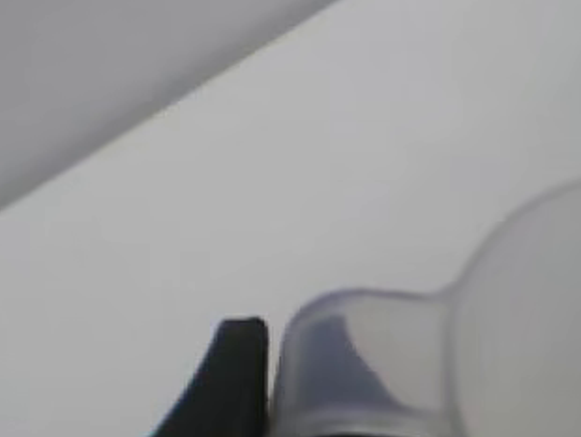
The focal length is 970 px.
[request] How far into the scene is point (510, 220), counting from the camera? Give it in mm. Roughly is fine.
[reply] Around 240mm
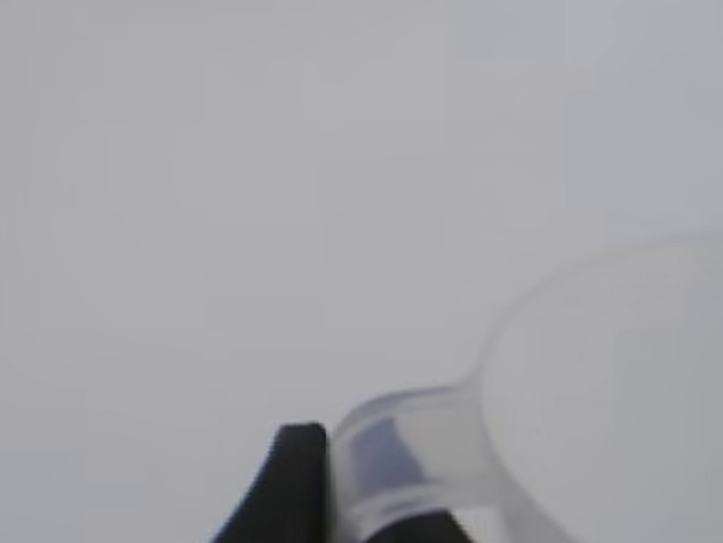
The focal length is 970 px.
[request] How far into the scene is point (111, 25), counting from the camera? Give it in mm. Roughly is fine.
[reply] Around 651mm
